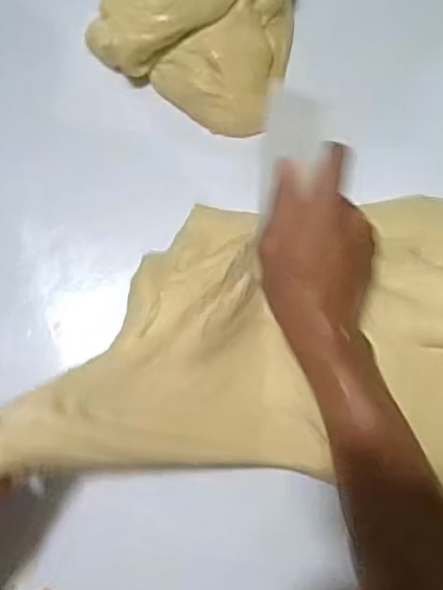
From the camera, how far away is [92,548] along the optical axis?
58.7cm

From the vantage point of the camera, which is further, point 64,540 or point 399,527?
point 64,540

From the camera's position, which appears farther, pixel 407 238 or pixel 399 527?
pixel 407 238

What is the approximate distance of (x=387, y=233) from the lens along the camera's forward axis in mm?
561

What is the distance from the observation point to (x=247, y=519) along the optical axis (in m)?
0.60

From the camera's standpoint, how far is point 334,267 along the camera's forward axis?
1.380 ft

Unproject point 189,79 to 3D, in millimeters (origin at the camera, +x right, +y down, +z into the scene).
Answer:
(-31, -211, 621)

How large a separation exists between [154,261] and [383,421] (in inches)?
9.70

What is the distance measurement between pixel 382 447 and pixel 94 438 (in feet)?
0.72

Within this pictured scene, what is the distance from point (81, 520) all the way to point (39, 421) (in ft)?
0.56

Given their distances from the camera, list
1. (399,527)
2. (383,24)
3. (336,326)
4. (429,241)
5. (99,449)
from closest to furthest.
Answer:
(399,527) → (336,326) → (99,449) → (429,241) → (383,24)

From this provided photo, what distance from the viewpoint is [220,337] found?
1.778 feet

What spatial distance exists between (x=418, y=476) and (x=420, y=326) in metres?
0.15

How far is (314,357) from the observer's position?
422mm

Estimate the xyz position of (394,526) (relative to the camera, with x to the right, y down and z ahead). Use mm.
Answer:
(105, 141, 385)

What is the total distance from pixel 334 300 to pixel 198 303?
0.15 m

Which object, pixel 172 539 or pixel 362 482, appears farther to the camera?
pixel 172 539

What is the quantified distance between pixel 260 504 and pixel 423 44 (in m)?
0.54

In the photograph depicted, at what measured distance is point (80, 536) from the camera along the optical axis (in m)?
0.59

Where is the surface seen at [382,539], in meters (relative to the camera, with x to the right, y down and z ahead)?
(0.099, 0.150, 0.388)

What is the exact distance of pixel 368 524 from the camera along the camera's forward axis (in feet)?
1.29

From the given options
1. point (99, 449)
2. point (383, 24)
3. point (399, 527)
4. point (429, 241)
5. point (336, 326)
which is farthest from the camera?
point (383, 24)

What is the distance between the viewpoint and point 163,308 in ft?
1.74
